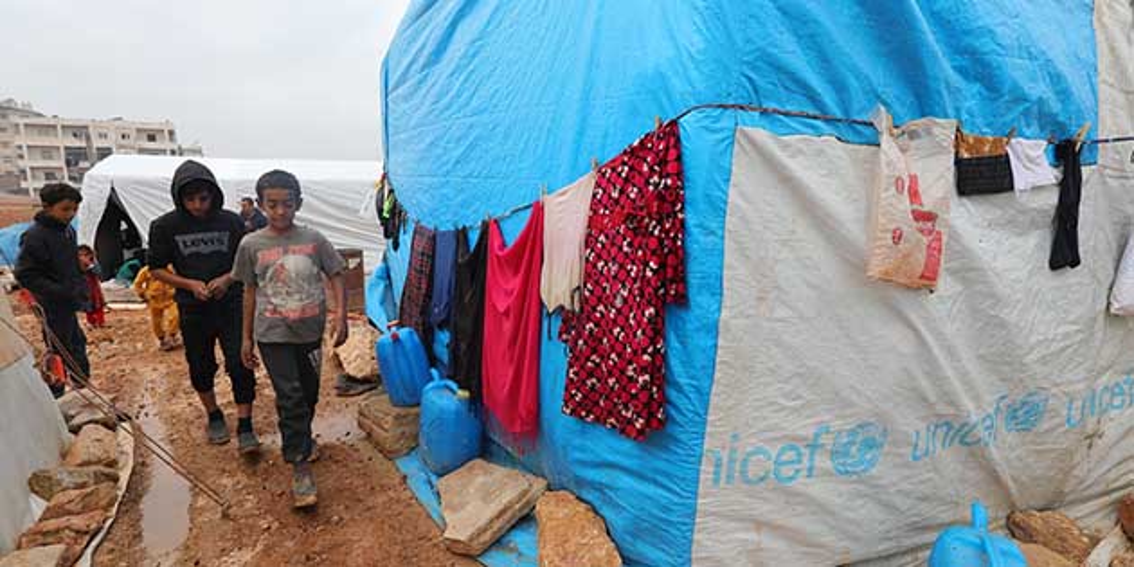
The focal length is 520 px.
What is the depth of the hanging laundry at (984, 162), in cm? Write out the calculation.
Edges: (959, 128), (959, 195)
Actual span ≈ 29.6 cm
Span in the image = 195 - 128 = 67 px
Distance from the camera = focal length · actual span / span in the image = 520 · 29.6 / 67 = 229.7 cm
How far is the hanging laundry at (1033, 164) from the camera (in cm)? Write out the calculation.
Edges: (1020, 137), (1030, 190)
Actual span ≈ 25.2 cm
Span in the image = √((1030 - 1020)² + (190 - 137)²) = 54 px
Distance from the camera = focal length · actual span / span in the image = 520 · 25.2 / 54 = 242.7 cm
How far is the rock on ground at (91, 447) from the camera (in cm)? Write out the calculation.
Edges: (66, 453), (119, 452)
Actual span ≈ 32.8 cm
Span in the image = √((119 - 66)² + (453 - 452)²) = 53 px
Distance from the camera = focal length · actual span / span in the image = 520 · 32.8 / 53 = 321.8 cm
